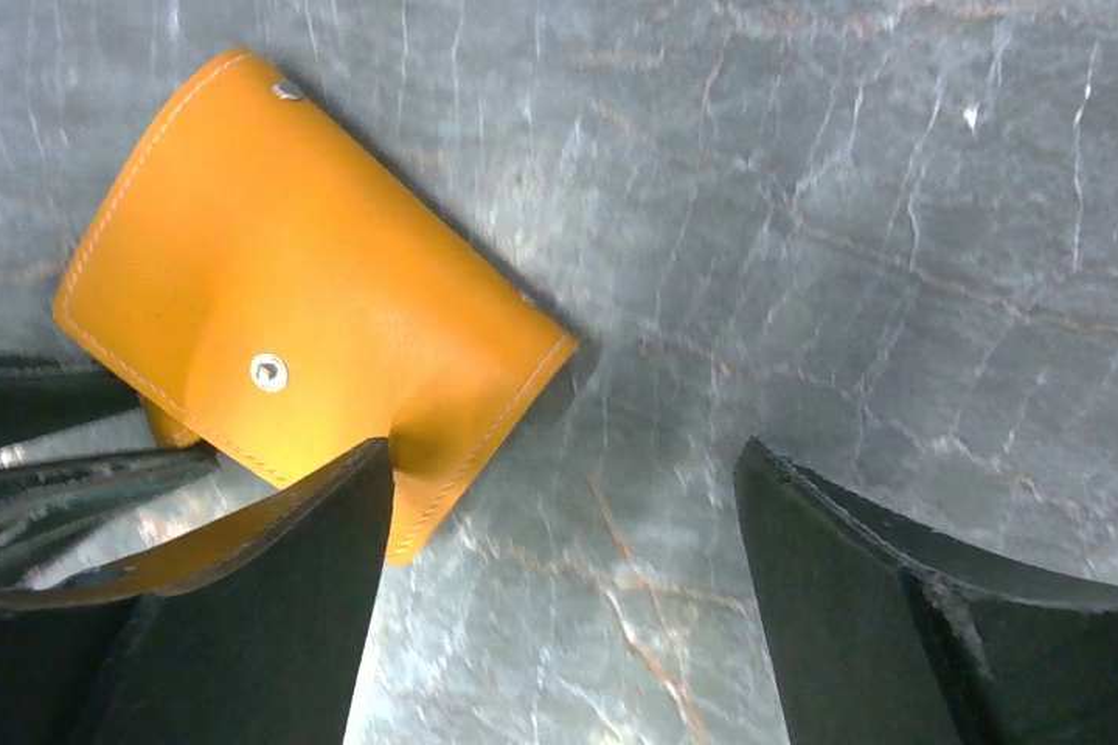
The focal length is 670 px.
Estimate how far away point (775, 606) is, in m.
0.12
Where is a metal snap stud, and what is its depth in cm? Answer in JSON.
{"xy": [266, 365], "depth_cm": 15.1}
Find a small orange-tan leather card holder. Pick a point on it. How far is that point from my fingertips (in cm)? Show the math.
Where the fingertips would meet: at (563, 450), depth ≈ 15.0 cm
Small orange-tan leather card holder: at (311, 326), depth ≈ 14.8 cm
Forward = object depth − fingertip depth = 14.8 − 15.0 = -0.2 cm
Right of the fingertips ≈ -5.6 cm
Down from the fingertips ≈ -2.7 cm
Straight-line distance = √(forward² + right² + down²) = √((-0.2)² + (-5.6)² + (-2.7)²) = 6.2 cm
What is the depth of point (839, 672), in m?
0.09
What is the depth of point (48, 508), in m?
0.14
